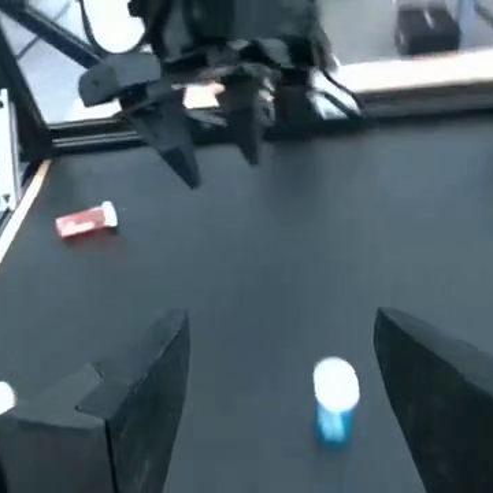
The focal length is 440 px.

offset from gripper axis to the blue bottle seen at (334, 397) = right 5 cm, then down 13 cm
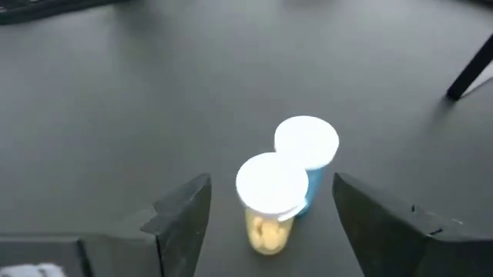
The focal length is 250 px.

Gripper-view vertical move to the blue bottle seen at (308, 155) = up
